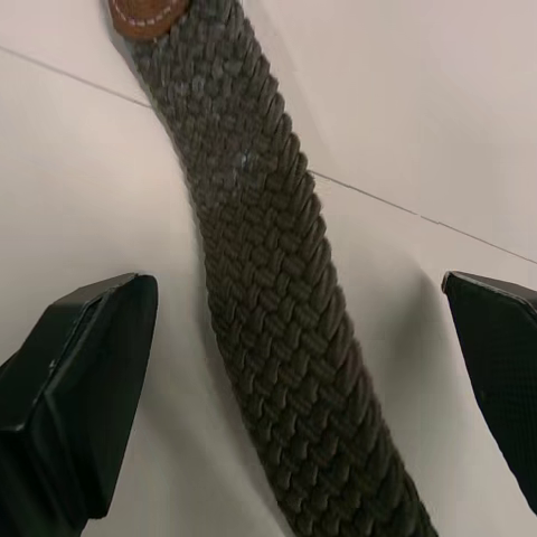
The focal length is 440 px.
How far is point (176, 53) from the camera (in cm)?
10.3
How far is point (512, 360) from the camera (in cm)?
7.3
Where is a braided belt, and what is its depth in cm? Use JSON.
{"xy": [338, 478], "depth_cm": 7.3}
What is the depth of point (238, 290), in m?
0.088
